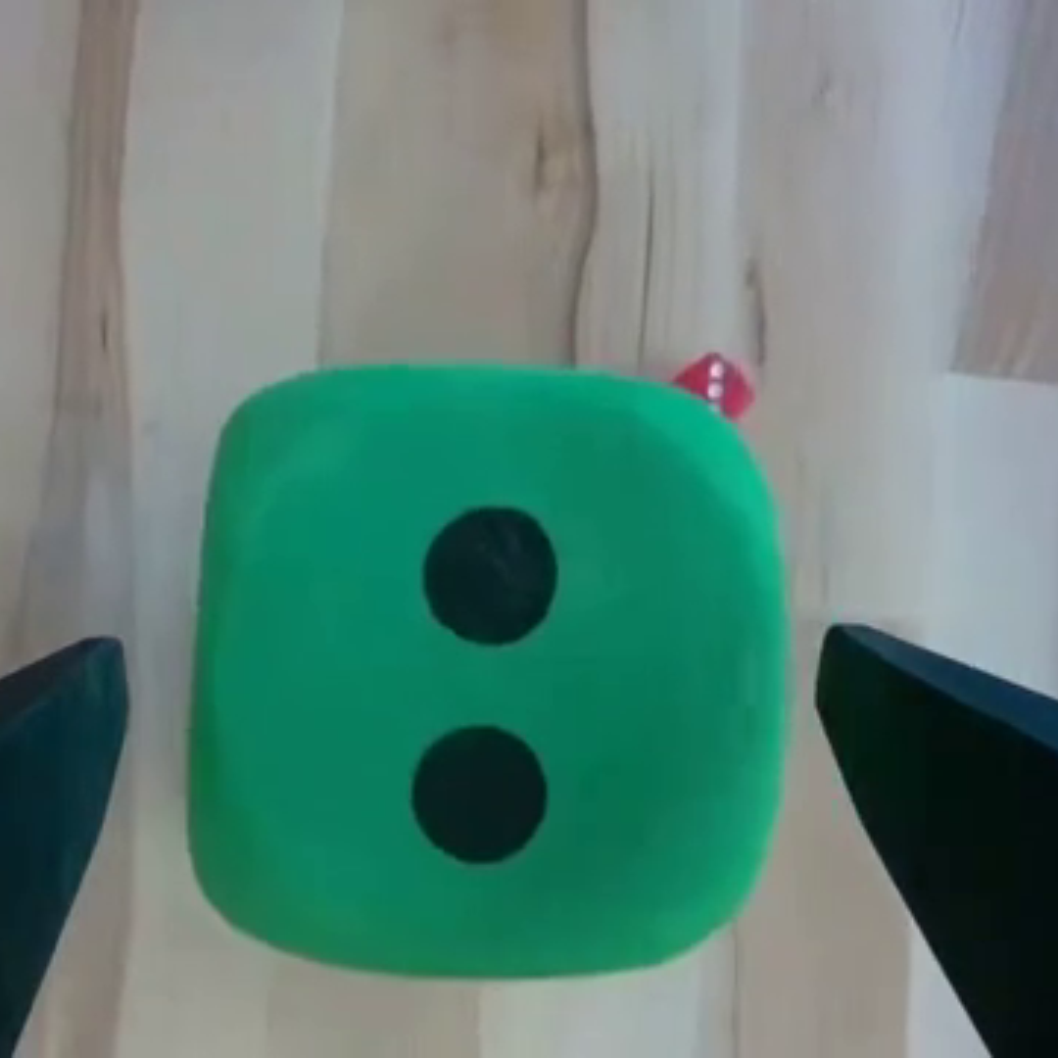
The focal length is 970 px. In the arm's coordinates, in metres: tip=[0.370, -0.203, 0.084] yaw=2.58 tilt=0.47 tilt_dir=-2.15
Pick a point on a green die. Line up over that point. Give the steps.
Green die: pixel (489, 656)
Where the gripper would land: (486, 682)
Offset right in the image ≈ 0.000 m
Offset up in the image ≈ 0.004 m
Image right, in the arm's axes = (cos(yaw), sin(yaw)) = (cos(2.58), sin(2.58)) = (-0.846, 0.533)
Image up, in the arm's axes = (-sin(yaw), cos(yaw)) = (-0.533, -0.846)
Move = offset right * image right + offset up * image up = 0.000 * (-0.846, 0.533) + 0.004 * (-0.533, -0.846) = (-0.002, -0.003) m
Target = tip + move = (0.370, -0.203) + (-0.002, -0.003) = (0.368, -0.206) m
Length of the move = sqrt((-0.002)^2 + (-0.003)^2) = 0.004 m
Lined up before the move (within 0.02 m)? 0.004 < 0.02, so yes
